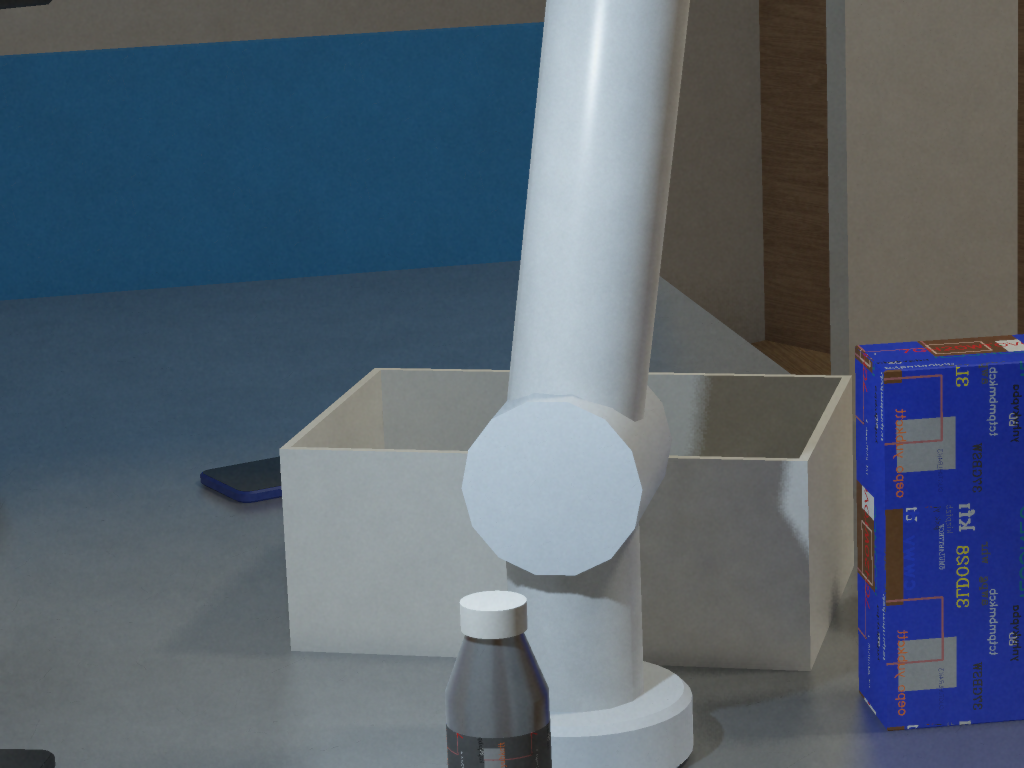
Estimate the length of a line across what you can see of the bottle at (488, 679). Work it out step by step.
Real size ≈ 4.3 cm
Endpoints: (448, 681), (544, 678)
Apparent size = √((544 − 448)² + (681 − 678)²) = 96 px
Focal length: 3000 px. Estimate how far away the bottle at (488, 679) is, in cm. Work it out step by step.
Depth = focal length × real size ÷ apparent size = 3000 × 4.3 ÷ 96 = 134.4 cm
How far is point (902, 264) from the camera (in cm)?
416.6
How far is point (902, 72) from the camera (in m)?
4.105
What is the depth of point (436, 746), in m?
1.564
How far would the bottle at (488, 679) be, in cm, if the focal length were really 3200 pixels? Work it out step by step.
Depth = focal length × real size ÷ apparent size = 3200 × 4.3 ÷ 96 = 143.3 cm
